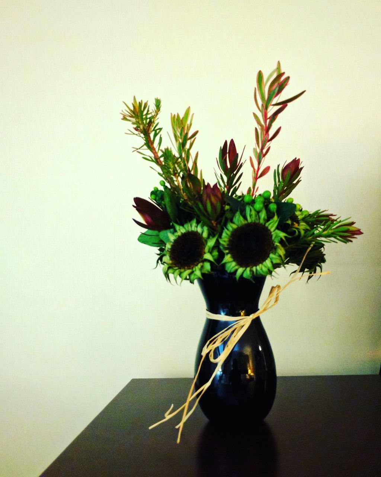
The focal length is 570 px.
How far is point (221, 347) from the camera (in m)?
0.812
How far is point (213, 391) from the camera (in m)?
0.807
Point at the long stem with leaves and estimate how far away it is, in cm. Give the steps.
Location: (268, 119)
Edges: (253, 195), (278, 61)
Size in the image = √((278 - 253)² + (195 - 61)²) = 136 px
Actual size ≈ 19.3 cm
Distance = focal length · actual size / size in the image = 570 · 19.3 / 136 = 80.9 cm
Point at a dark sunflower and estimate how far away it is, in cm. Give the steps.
Location: (252, 245)
Edges: (250, 278), (253, 208)
Size in the image = √((253 - 250)² + (278 - 208)²) = 70 px
Actual size ≈ 9.0 cm
Distance = focal length · actual size / size in the image = 570 · 9.0 / 70 = 73.3 cm
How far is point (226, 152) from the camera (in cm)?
81.3
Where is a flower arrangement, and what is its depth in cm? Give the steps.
Location: (220, 206)
Edges: (121, 113), (323, 260)
Size in the image = √((323 - 121)² + (260 - 113)²) = 250 px
Actual size ≈ 34.8 cm
Distance = focal length · actual size / size in the image = 570 · 34.8 / 250 = 79.3 cm
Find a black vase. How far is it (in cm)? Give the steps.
Location: (243, 362)
Edges: (230, 274), (240, 426)
Size in the image = √((240 - 230)² + (426 - 274)²) = 152 px
Actual size ≈ 21.6 cm
Distance = focal length · actual size / size in the image = 570 · 21.6 / 152 = 81.0 cm
